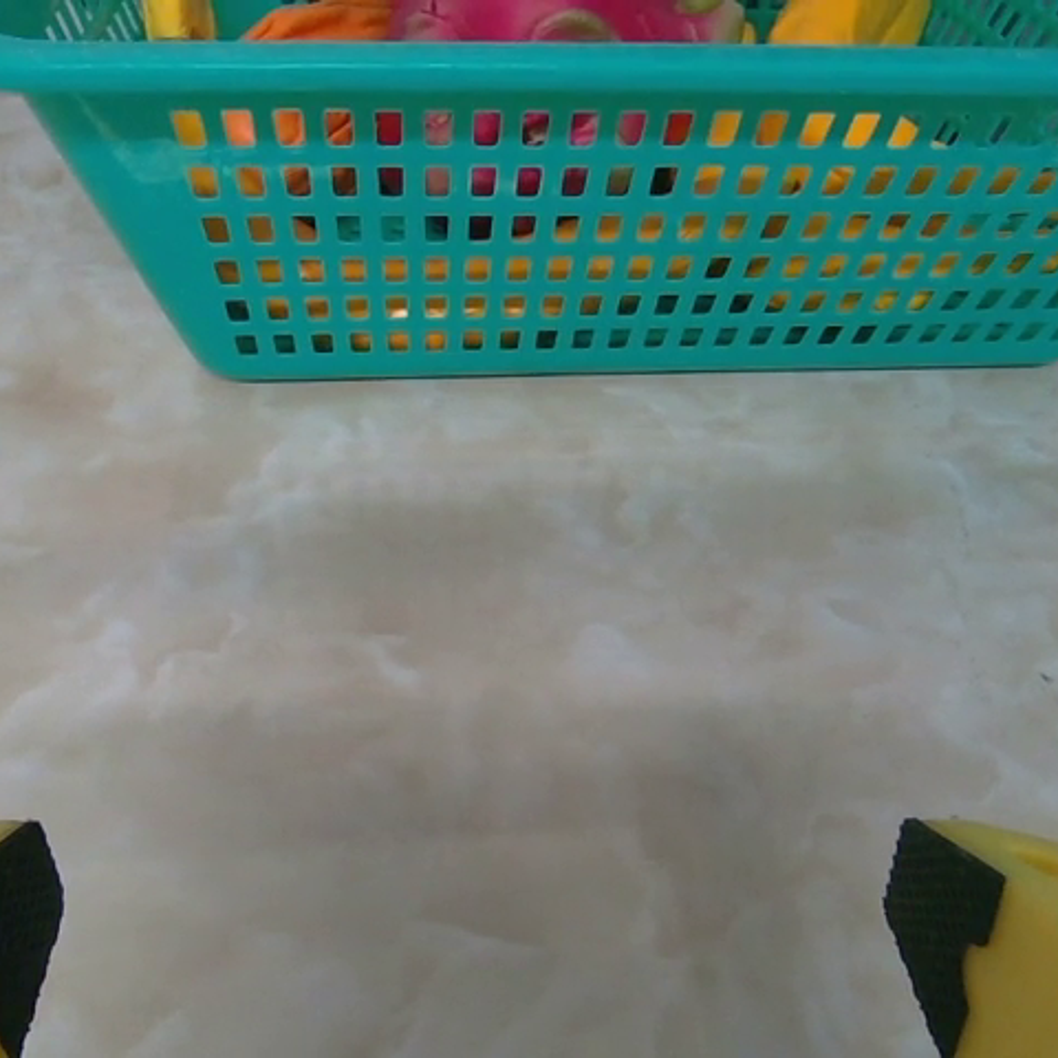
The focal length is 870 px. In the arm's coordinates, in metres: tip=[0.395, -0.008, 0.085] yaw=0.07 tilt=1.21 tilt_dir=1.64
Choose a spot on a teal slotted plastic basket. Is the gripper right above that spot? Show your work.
Teal slotted plastic basket: at (651, 245)
Going straight down, the gripper lands at: (472, 1046)
Error right in the picture ≈ 0.046 m
Error up in the picture ≈ 0.167 m
Picture right, in the arm's axes = (cos(yaw), sin(yaw)) = (cos(0.07), sin(0.07)) = (0.998, 0.070)
Picture up, in the arm's axes = (-sin(yaw), cos(yaw)) = (-0.070, 0.998)
Move = error right × picture right + error up × picture up = 0.046 × (0.998, 0.070) + 0.167 × (-0.070, 0.998) = (0.034, 0.170) m
Goal = tip + move = (0.395, -0.008) + (0.034, 0.170) = (0.429, 0.162) m
Distance to move = √(0.034² + 0.170²) = 0.173 m
Lined up (within 0.02 m)? 0.173 ≥ 0.02, so no
